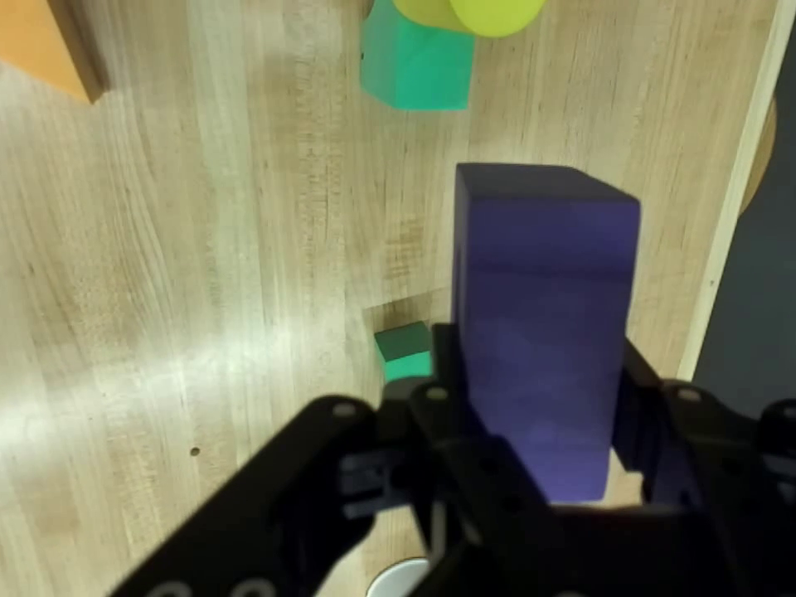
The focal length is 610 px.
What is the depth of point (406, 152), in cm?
37.9
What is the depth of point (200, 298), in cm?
37.9
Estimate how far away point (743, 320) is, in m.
1.979
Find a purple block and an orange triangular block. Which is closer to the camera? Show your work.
Purple block: pixel (546, 222), depth ≈ 13.5 cm
Orange triangular block: pixel (22, 30), depth ≈ 26.4 cm
Depths: 13.5 < 26.4
Closer: purple block
